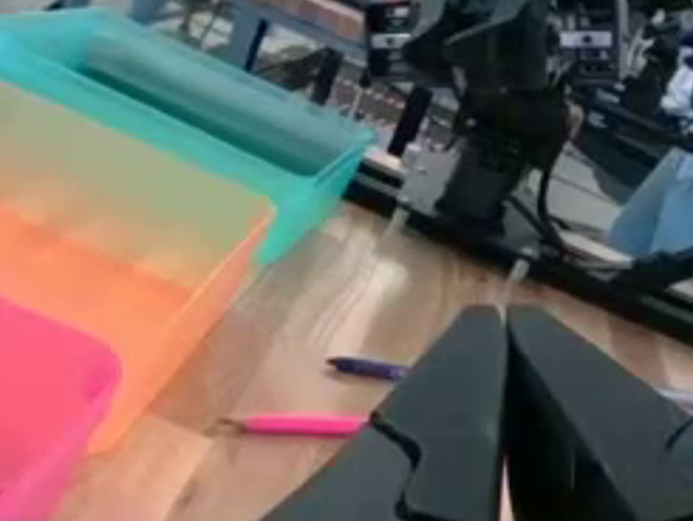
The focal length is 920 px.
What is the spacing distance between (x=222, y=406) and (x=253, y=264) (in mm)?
120

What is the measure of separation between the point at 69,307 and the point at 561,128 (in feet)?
1.279

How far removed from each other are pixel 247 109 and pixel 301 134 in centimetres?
4.9

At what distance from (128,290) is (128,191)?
2.33 inches

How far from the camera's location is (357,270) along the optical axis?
25.21 inches

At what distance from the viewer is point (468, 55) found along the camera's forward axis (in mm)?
615

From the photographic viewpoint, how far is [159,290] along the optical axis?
51.7 cm

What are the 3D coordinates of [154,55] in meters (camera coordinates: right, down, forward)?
(-0.158, -0.171, 0.768)

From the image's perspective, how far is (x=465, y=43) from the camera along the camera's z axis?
60.9cm

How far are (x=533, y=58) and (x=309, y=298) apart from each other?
217mm

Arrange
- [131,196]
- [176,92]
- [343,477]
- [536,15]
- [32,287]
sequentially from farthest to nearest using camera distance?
1. [176,92]
2. [536,15]
3. [131,196]
4. [32,287]
5. [343,477]

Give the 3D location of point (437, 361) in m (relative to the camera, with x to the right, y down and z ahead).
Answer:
(0.009, 0.010, 0.089)

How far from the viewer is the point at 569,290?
0.747 metres

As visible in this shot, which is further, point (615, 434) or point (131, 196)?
point (131, 196)

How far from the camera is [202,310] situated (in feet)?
1.422

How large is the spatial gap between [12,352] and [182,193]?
0.198m

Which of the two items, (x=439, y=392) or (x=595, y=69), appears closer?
(x=439, y=392)

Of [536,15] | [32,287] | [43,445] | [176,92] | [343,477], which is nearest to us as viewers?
[343,477]

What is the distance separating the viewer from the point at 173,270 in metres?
0.533

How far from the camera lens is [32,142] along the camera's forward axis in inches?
20.84

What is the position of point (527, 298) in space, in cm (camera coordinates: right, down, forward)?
(14.2, 2.9, 71.1)

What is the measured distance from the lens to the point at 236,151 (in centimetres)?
73.9
